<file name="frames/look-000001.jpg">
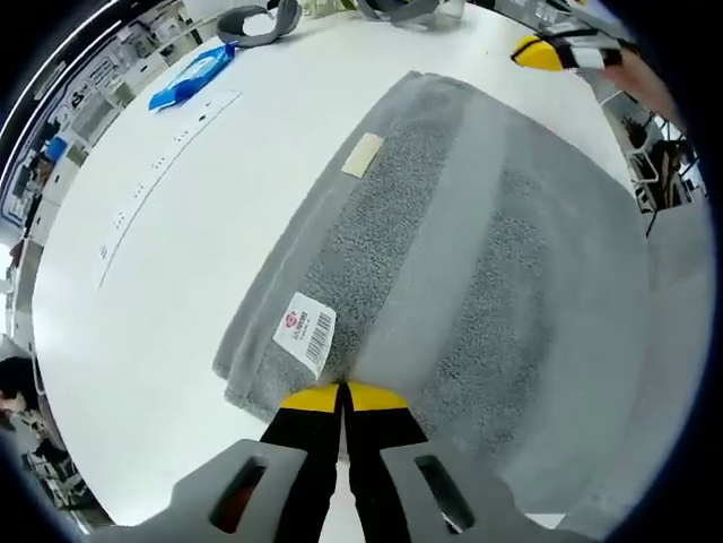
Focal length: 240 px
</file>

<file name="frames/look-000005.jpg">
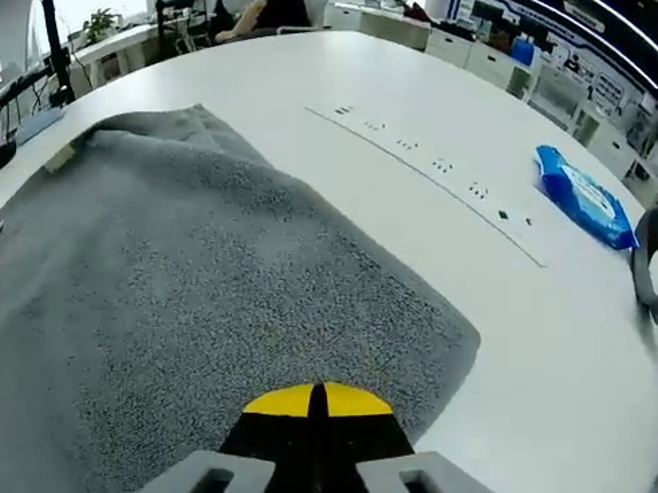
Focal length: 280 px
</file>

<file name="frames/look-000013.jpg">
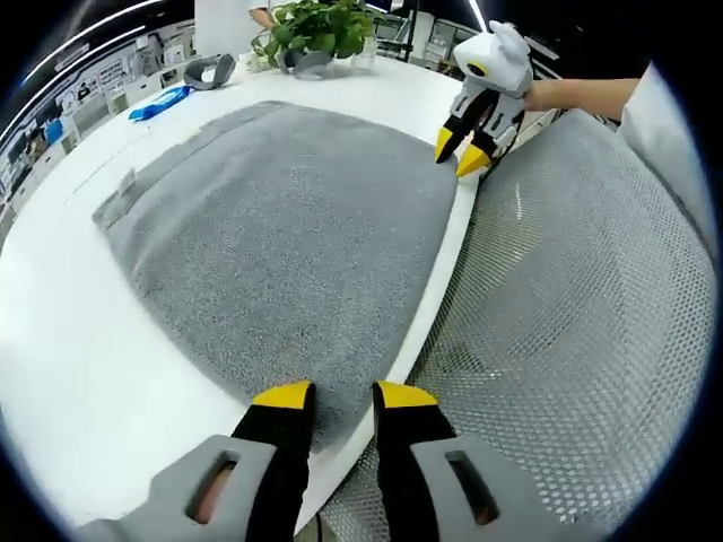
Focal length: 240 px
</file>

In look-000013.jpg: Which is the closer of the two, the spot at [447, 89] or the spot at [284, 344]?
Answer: The spot at [284, 344].
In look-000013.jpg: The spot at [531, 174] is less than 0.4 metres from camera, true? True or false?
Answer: True.
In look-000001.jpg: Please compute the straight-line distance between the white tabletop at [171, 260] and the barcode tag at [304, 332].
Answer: 0.130 metres.
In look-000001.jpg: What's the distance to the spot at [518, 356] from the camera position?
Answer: 0.114 metres.
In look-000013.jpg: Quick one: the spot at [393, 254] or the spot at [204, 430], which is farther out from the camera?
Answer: The spot at [393, 254].
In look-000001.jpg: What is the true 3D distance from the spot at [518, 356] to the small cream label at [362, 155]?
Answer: 0.172 metres.
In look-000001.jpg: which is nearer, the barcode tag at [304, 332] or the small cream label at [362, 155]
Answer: The barcode tag.
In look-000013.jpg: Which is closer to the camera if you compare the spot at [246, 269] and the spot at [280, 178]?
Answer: The spot at [246, 269].
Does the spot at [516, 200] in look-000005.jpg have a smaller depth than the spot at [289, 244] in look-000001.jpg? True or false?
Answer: False.
